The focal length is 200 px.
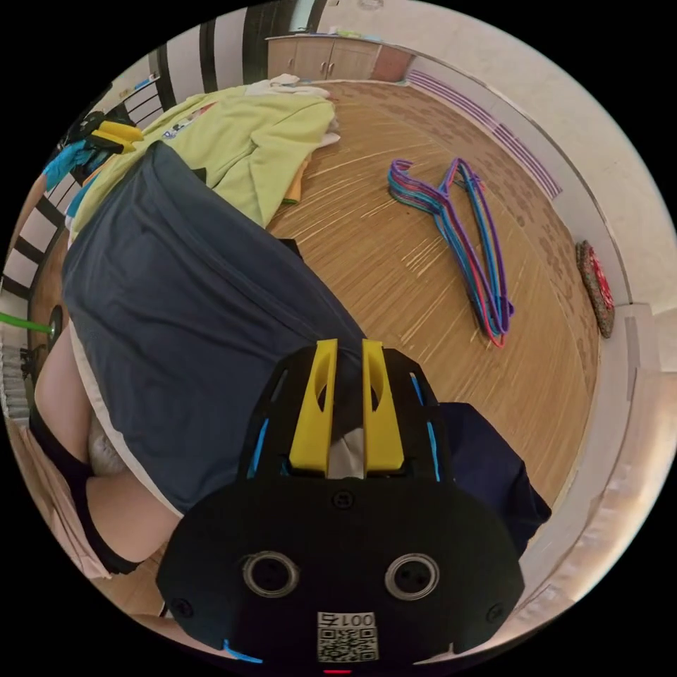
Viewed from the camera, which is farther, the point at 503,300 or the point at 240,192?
the point at 503,300

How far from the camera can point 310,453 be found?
0.200 feet

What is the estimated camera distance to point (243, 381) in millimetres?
220

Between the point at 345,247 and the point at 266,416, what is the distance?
0.285 meters

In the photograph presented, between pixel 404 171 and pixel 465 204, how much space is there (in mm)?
219

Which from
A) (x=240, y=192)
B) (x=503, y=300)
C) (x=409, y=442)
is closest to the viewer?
(x=409, y=442)

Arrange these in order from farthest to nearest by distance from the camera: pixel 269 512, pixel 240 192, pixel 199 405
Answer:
1. pixel 240 192
2. pixel 199 405
3. pixel 269 512

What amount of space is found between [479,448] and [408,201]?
42.5cm

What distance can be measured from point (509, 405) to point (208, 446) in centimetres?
56.0

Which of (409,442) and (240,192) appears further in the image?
(240,192)

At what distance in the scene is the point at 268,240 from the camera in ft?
0.752

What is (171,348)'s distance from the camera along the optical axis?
8.06 inches

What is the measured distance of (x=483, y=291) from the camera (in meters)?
0.291

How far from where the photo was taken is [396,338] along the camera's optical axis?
0.289 meters

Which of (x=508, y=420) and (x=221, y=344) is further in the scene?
(x=508, y=420)

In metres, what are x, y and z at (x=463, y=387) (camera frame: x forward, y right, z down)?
(0.306, 0.220, 0.078)

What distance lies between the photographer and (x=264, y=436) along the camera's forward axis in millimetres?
65

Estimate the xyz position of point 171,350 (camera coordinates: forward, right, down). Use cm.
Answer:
(20.4, -22.3, 0.8)

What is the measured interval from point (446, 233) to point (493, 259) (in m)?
0.128

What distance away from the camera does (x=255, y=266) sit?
0.235 m

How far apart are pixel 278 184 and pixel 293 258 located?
141mm

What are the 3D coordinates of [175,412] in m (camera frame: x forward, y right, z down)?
(0.195, -0.213, 0.090)

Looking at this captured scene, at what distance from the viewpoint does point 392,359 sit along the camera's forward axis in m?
0.100
